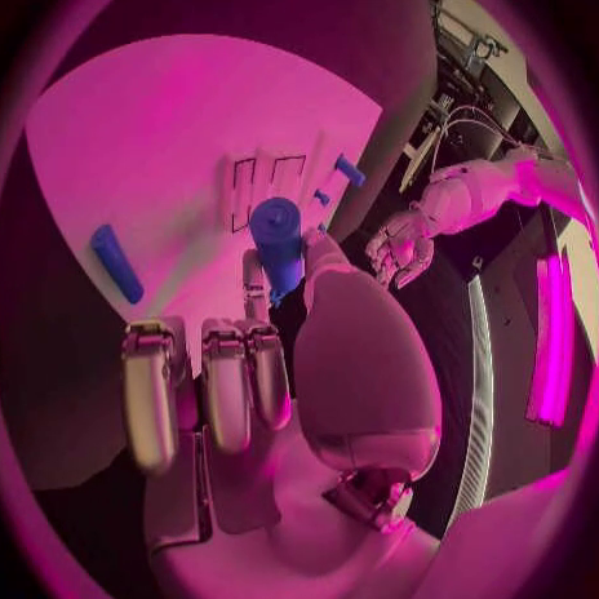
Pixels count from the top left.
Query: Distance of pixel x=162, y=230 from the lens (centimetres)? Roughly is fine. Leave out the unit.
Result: 9
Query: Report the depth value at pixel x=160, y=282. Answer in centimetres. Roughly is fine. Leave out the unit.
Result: 12
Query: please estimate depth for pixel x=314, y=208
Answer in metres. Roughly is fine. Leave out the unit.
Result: 0.26
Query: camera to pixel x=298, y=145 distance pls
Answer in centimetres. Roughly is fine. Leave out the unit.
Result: 15
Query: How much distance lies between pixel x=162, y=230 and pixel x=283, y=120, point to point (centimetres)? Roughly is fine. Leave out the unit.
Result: 12
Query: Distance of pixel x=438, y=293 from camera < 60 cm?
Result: nope
